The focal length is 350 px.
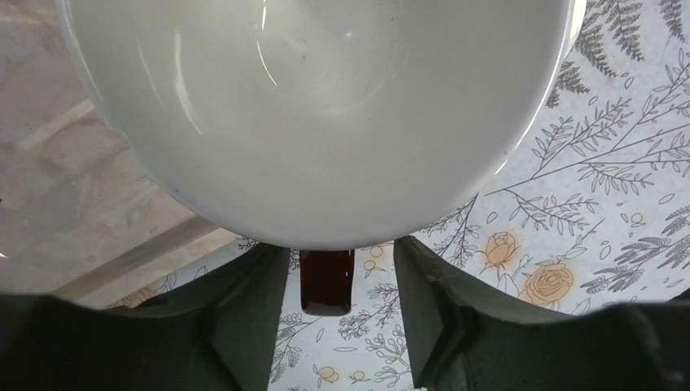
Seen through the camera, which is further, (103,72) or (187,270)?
(187,270)

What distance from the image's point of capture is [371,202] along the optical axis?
10.9cm

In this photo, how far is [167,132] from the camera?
0.348 ft

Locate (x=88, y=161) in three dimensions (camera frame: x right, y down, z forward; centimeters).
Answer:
(-12.6, -1.8, 16.8)

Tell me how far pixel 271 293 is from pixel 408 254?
0.05 metres

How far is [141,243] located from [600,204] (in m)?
0.24

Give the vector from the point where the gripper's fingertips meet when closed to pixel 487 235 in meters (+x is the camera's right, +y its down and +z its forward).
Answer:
(0.078, 0.000, 0.037)

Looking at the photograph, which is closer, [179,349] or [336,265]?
[179,349]

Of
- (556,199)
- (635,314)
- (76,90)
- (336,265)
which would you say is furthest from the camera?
(556,199)

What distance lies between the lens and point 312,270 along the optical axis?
13.4 centimetres

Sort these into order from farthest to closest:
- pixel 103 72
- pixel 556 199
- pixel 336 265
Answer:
pixel 556 199 → pixel 336 265 → pixel 103 72

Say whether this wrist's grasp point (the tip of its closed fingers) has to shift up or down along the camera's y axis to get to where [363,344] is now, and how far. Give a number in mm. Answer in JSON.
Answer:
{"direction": "down", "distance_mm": 69}

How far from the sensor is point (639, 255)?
0.19 m

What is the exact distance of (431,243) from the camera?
0.19m

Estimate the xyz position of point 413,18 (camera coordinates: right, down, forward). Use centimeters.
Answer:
(2.4, -6.5, 12.5)

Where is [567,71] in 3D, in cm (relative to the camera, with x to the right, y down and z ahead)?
(10.1, -5.8, 15.8)

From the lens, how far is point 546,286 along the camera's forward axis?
0.653ft

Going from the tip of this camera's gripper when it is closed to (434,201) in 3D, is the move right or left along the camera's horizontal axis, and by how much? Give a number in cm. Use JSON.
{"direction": "right", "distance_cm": 2.9}

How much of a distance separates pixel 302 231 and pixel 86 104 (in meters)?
0.13

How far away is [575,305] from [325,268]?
0.16 m

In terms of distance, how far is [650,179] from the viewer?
0.18m

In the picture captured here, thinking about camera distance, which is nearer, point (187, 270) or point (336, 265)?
point (336, 265)

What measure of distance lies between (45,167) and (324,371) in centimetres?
18.8

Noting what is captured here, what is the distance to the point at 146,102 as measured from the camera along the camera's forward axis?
0.343ft

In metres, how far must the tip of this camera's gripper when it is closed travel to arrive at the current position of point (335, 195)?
0.04

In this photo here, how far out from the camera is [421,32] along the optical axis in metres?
0.12

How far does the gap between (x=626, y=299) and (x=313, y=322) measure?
0.606ft
